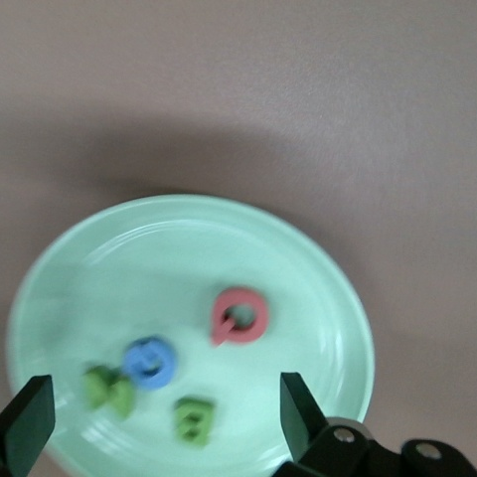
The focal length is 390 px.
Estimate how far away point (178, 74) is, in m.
0.197
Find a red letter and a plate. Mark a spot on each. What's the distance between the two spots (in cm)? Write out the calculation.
Red letter: pixel (239, 316), depth ≈ 22.0 cm
Plate: pixel (150, 259), depth ≈ 21.8 cm
Difference in the image plane ≈ 6.0 cm
Depth difference = 22.0 - 21.8 = 0.2 cm
Distance = √(difference in the image plane² + depth difference²) = √(6.0² + 0.2²) = 6.0 cm
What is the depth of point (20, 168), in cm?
21.9
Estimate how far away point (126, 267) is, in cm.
22.0
